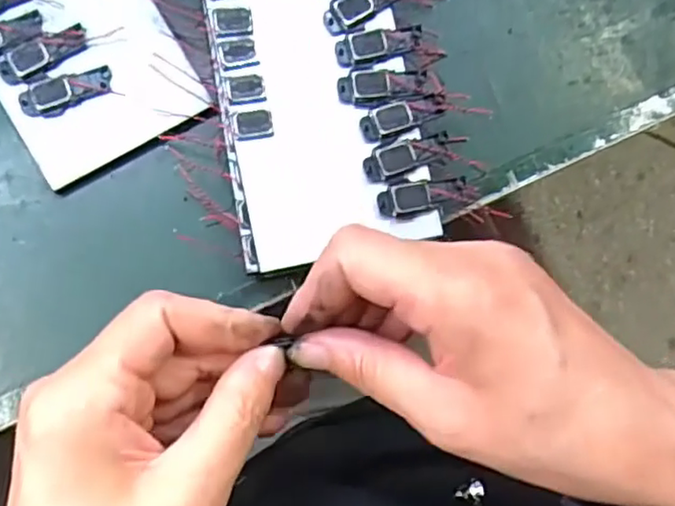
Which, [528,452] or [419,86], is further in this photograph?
[419,86]

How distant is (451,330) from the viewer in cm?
19.2

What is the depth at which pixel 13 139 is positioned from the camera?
0.910ft

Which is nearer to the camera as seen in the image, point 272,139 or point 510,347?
point 510,347

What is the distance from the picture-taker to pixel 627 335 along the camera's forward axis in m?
1.055

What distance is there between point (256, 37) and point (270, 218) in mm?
80

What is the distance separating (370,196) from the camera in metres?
0.276

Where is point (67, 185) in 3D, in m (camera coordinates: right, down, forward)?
(-0.120, -0.030, 0.279)

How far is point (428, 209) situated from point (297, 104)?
0.073 m

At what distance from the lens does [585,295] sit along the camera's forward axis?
1024 mm

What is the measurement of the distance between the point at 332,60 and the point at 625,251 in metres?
0.931

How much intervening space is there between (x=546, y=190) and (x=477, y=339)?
36.90 inches

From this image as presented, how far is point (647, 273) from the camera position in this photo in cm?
106.3

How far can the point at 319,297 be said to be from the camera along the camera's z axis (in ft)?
0.690

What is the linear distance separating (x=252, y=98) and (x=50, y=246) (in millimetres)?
111

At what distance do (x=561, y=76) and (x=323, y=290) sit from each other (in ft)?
0.652

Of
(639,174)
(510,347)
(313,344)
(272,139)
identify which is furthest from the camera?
(639,174)

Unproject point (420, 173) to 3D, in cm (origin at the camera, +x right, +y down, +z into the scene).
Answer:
(3.7, -3.5, 27.9)

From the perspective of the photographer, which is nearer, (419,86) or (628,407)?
(628,407)

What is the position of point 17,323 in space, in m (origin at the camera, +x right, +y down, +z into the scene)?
(-0.138, 0.030, 0.271)

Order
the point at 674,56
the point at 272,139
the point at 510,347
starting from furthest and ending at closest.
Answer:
the point at 674,56, the point at 272,139, the point at 510,347

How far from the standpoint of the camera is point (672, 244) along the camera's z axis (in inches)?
41.84

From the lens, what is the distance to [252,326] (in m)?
0.221
